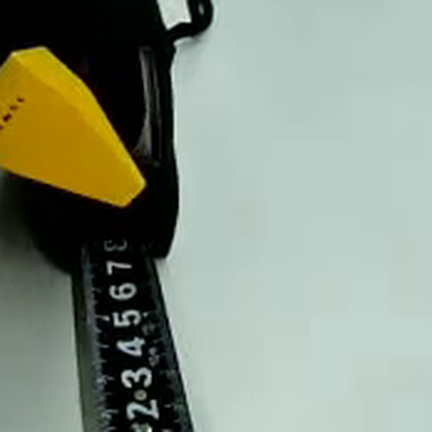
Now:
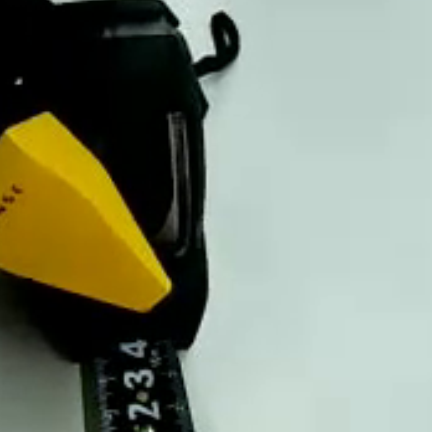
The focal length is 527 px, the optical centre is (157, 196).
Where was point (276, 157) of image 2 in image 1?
[249, 108]
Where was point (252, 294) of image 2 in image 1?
[226, 218]
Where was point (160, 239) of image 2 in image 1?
[136, 152]
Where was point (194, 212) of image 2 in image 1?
[165, 133]
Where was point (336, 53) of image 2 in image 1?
[306, 20]
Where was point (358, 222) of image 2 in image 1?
[323, 159]
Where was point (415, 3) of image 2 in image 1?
out of view
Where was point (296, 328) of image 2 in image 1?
[267, 246]
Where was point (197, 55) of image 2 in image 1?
[176, 25]
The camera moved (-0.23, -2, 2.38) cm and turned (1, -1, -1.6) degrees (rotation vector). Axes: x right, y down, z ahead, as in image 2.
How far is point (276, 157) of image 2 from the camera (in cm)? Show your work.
In image 1: (249, 108)
Lens distortion: small
Corrected for the turn = (249, 108) rotated by (-1, 1, 1.6) degrees = (261, 120)
Disparity in y = 120 - 157 = -37 px
Pixels from centre = 120 - 196 = -76 px
Depth = (focal length * move down - pixels from centre * move ahead) / disparity = (527 * (-2) - (-76) * 2.38) / (-37) = (-1054 - (-180.88)) / (-37) = -873.12 / (-37) = 23.6 cm
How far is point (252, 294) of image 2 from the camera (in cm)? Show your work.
In image 1: (226, 218)
Lens distortion: small
Corrected for the turn = (226, 218) rotated by (-1, 1, 1.6) degrees = (235, 229)
Disparity in y = 229 - 294 = -65 px
Pixels from centre = 229 - 196 = 33 px
Depth = (focal length * move down - pixels from centre * move ahead) / disparity = (527 * (-2) - 33 * 2.38) / (-65) = (-1054 - 78.54) / (-65) = -1132.54 / (-65) = 17.4 cm
